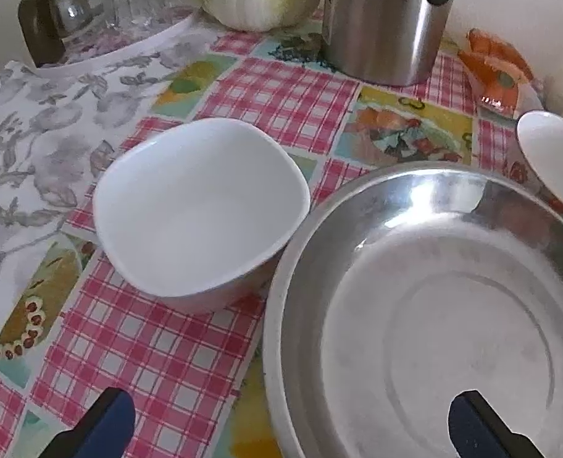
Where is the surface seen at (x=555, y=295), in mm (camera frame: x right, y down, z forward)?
(181, 38, 200)

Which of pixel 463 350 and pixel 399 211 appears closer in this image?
pixel 463 350

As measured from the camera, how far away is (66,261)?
24.4 cm

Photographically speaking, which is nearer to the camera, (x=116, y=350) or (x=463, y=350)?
(x=463, y=350)

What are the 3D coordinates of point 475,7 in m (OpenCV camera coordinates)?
(0.259, -0.314, 0.407)

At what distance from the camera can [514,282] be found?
0.679 feet

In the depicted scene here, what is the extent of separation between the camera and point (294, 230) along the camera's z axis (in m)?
0.18

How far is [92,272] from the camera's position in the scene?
23.9 centimetres

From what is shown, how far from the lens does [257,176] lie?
233 millimetres

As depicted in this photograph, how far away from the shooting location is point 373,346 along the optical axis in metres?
0.18

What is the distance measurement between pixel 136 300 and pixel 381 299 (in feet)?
0.50

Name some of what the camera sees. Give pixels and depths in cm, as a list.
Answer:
- white squarish bowl [202, 208]: 26.1 cm
- wide steel basin [437, 327]: 19.0 cm

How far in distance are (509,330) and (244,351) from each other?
159mm

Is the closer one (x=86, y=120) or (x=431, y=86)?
(x=86, y=120)

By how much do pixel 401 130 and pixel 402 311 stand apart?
188 millimetres

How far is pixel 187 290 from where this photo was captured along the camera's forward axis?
0.17m

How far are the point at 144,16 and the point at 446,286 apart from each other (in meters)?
0.43

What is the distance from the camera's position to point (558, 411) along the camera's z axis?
0.16 m
